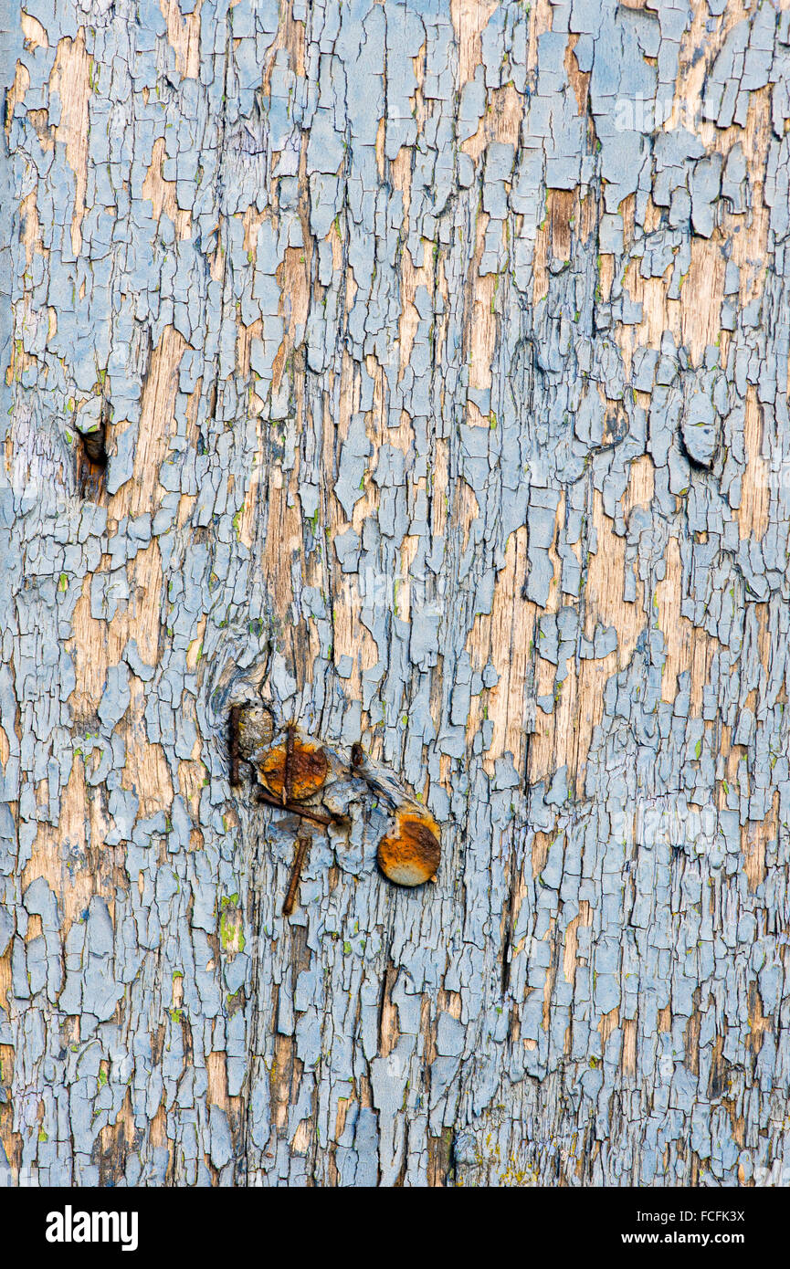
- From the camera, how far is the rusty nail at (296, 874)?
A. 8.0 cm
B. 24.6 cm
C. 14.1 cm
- B
